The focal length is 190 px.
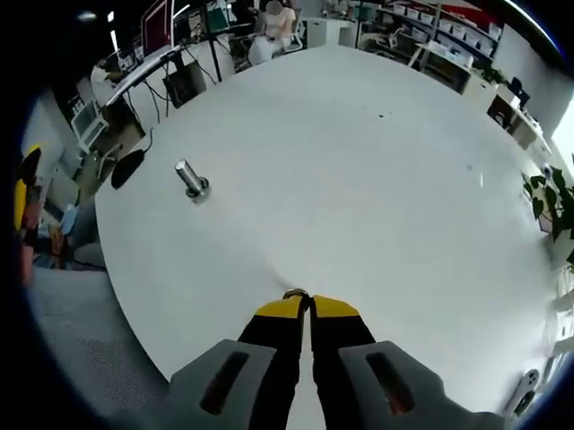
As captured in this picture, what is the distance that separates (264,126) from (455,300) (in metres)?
0.41

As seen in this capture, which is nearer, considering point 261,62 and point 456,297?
point 456,297

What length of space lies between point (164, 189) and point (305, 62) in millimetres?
590

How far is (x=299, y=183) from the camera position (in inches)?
9.96

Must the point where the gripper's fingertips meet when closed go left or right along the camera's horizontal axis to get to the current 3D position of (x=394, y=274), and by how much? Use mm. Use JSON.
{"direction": "right", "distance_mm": 94}

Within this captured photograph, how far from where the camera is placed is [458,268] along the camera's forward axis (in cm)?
19.0

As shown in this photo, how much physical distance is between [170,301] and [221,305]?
0.08 meters

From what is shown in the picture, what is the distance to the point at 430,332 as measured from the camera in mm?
156

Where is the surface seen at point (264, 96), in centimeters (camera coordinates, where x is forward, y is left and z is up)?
(37.3, 9.2, 27.1)

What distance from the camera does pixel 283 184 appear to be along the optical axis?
0.827 feet

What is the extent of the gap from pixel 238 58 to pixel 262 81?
2560 millimetres

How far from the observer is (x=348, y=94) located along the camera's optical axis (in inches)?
14.74

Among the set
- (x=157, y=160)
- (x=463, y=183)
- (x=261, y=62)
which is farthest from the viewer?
(x=261, y=62)

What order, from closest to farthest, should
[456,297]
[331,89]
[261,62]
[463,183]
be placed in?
[456,297] → [463,183] → [331,89] → [261,62]

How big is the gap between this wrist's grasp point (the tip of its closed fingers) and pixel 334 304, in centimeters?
3.7

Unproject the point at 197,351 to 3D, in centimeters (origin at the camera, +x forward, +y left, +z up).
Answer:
(15.1, 12.4, -16.3)

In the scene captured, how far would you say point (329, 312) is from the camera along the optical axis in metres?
0.08

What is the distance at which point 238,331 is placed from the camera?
167 millimetres

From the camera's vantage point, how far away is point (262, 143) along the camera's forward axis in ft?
0.96

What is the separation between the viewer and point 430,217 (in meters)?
0.23

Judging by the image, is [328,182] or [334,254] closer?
[334,254]

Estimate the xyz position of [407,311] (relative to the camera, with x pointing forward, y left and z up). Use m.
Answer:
(0.172, -0.119, -0.113)

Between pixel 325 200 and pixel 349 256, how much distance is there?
0.08 metres

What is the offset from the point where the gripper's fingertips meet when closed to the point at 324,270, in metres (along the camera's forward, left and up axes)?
(0.072, -0.011, -0.007)

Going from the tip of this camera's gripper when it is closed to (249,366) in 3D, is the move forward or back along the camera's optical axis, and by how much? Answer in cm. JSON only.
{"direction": "back", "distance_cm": 8.5}

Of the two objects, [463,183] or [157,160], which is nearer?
[463,183]

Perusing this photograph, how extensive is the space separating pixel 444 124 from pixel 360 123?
25.4 cm
